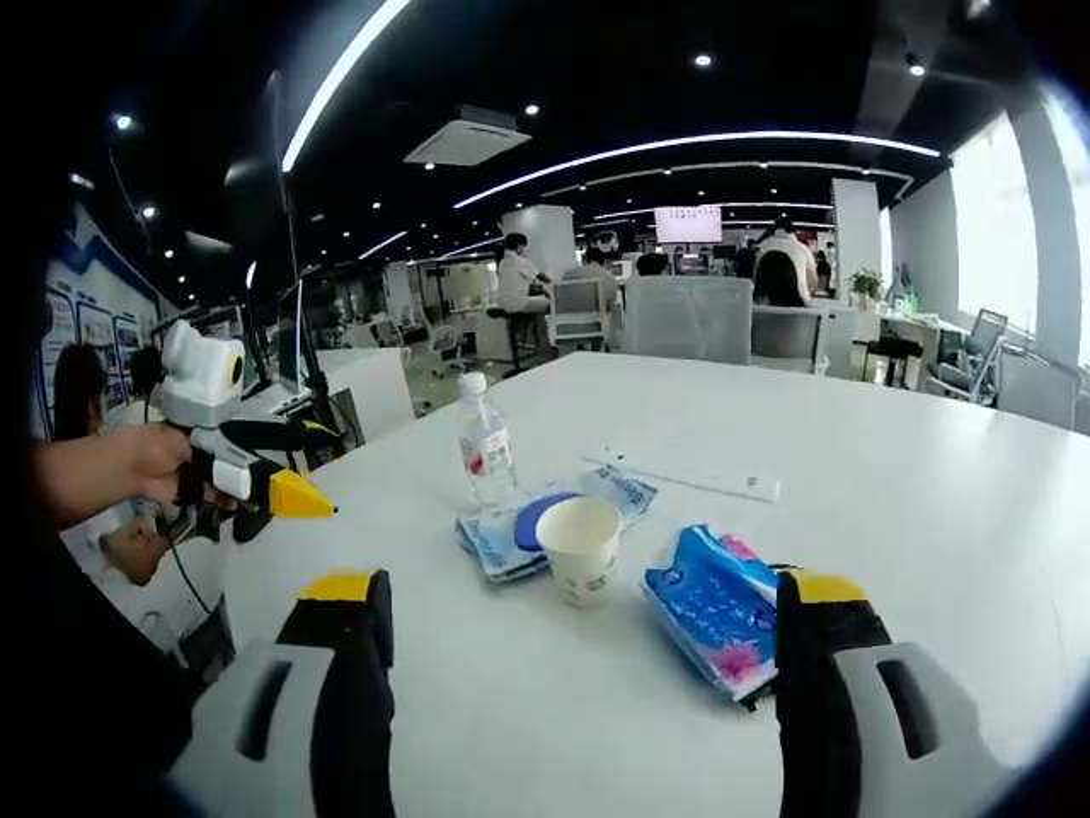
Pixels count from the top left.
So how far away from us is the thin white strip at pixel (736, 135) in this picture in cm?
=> 270.9 cm
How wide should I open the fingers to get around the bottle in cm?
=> 6.0 cm
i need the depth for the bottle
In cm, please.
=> 40.9 cm
